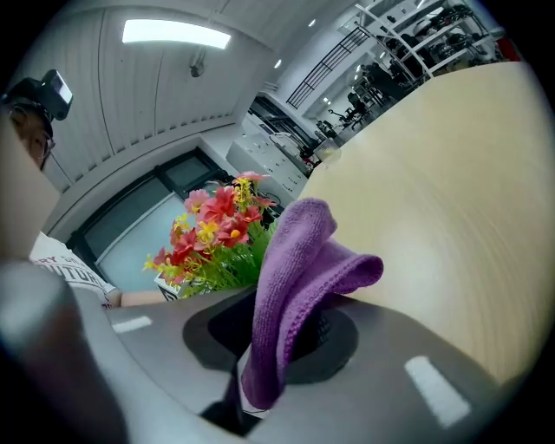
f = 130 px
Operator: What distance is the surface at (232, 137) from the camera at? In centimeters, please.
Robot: 263.6 centimeters
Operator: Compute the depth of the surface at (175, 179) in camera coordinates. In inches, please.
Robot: 79.3 inches
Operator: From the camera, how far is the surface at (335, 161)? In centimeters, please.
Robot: 59.9 centimeters
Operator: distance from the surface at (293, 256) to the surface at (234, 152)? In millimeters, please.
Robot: 2424 millimeters
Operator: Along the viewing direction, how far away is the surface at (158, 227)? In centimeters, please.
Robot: 156.7 centimeters
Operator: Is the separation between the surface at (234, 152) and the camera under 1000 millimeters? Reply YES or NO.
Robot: NO
